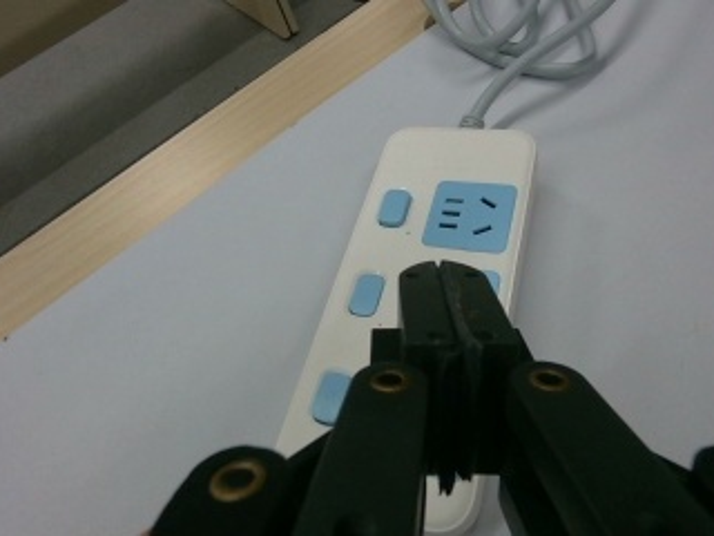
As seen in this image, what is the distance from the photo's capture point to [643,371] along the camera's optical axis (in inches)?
6.97

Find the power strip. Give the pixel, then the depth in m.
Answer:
(451, 211), 0.202 m

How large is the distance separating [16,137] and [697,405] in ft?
6.95

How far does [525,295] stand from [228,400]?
0.14 m

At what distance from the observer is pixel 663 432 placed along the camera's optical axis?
0.17 m

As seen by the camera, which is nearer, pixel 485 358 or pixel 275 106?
pixel 485 358

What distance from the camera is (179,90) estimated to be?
5.467 feet

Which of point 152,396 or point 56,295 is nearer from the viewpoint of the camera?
point 152,396

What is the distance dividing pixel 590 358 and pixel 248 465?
16.5cm

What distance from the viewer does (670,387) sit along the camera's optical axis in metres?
0.17

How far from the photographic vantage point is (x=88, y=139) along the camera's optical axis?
1.64 m

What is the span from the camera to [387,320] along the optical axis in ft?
0.60

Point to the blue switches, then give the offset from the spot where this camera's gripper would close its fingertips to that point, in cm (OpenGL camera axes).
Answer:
(367, 295), offset (-1.5, -0.3, -8.0)

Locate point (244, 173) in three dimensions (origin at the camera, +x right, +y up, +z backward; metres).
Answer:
(-0.067, 0.058, -0.301)

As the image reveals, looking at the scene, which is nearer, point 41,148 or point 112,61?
point 41,148

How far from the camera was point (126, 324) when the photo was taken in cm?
26.2

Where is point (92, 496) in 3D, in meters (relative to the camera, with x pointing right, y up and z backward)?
(-0.111, -0.097, -0.215)

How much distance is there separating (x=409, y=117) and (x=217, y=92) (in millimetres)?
1469

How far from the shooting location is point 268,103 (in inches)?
14.58
